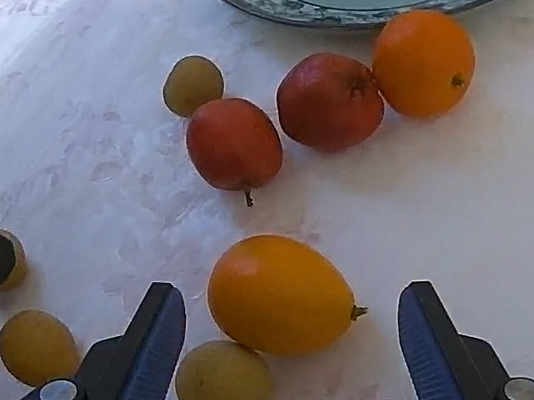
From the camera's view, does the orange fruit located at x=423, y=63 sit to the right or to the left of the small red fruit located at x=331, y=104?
right
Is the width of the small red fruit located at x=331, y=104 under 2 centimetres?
No.
